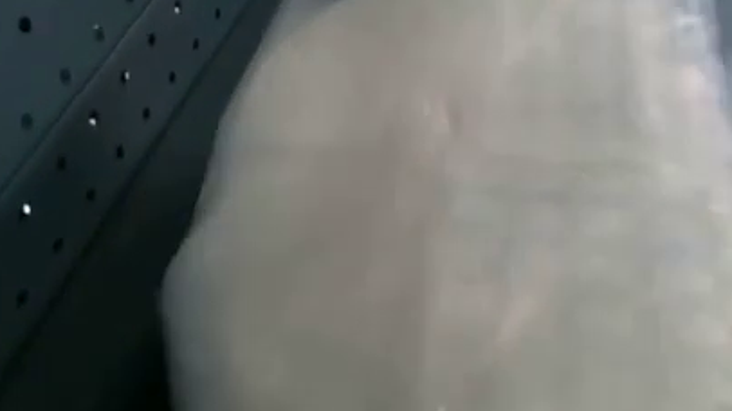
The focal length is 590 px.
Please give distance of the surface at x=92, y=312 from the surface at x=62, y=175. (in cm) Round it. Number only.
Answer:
6
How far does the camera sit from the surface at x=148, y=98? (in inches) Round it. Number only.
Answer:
12
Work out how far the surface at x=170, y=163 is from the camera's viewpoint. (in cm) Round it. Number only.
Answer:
31
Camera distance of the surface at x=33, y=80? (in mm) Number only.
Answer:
247
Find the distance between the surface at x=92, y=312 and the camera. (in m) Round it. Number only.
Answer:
0.27
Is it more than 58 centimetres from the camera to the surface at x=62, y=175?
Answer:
no
